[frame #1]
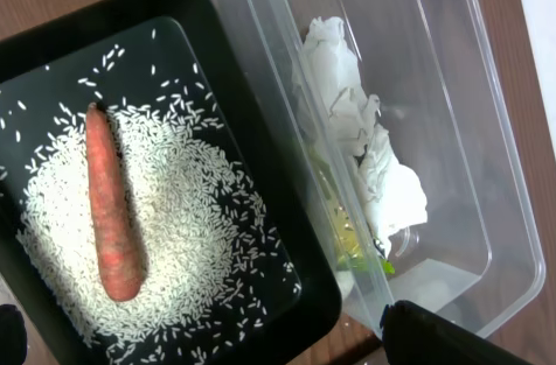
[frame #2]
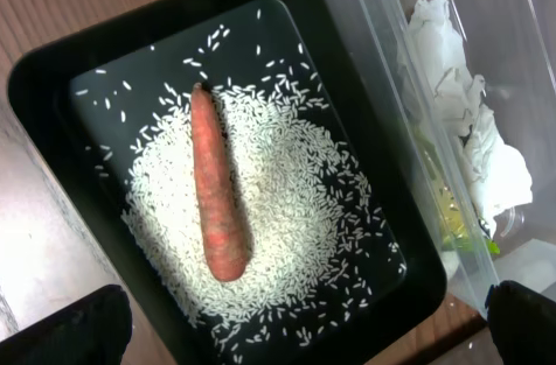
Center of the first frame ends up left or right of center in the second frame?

right

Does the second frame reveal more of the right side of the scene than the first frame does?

no

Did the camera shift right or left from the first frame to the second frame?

left

